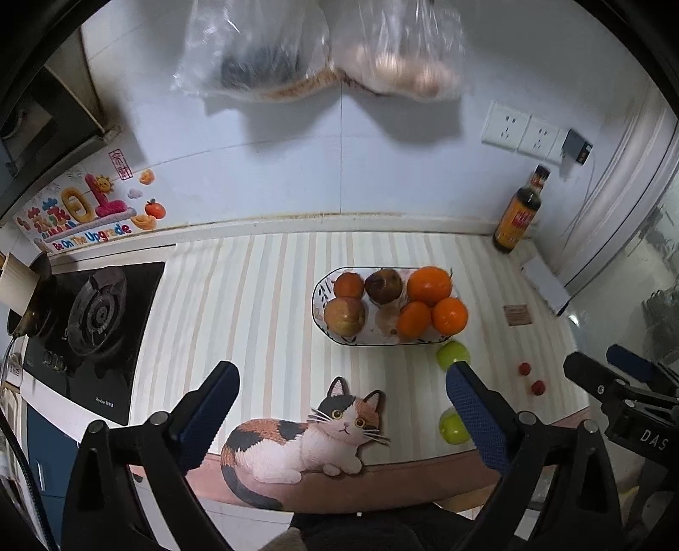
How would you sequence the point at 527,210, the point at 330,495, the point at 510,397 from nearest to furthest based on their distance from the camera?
1. the point at 330,495
2. the point at 510,397
3. the point at 527,210

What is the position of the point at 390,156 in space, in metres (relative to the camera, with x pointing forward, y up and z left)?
(0.429, 0.242, -0.091)

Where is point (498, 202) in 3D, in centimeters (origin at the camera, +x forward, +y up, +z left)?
(51.2, 20.2, -37.2)

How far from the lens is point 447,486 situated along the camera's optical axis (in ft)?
1.000

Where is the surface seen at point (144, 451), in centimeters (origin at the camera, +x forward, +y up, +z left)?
(4.7, -4.7, 5.6)

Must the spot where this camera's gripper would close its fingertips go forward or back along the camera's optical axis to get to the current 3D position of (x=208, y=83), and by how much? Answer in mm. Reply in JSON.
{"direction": "forward", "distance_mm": 59}

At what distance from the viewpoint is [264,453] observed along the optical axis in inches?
13.40

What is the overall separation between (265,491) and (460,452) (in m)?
0.323

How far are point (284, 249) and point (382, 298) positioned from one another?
0.815 ft

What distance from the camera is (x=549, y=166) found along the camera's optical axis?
0.396 metres

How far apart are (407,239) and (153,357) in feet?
1.995

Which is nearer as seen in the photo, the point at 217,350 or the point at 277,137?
the point at 277,137

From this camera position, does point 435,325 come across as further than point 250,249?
No

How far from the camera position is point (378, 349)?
1.441ft

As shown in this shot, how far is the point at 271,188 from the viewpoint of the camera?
0.486 meters

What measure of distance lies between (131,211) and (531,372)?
0.978 m

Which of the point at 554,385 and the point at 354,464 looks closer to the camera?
the point at 354,464

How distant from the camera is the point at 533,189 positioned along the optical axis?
41.3cm

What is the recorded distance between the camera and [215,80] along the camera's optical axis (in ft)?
0.626

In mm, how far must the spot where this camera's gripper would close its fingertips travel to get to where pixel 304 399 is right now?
306

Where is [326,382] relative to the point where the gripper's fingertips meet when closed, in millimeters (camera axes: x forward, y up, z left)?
(278, -121, 22)

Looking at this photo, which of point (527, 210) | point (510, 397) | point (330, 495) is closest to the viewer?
point (330, 495)

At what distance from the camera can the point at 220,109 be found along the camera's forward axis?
0.321m

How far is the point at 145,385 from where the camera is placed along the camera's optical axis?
1.255 ft

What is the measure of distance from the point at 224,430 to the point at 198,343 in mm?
172

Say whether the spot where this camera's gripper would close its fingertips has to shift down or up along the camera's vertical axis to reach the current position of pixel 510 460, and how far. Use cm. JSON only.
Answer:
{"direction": "down", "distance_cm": 1.6}

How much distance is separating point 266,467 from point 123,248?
27.16 inches
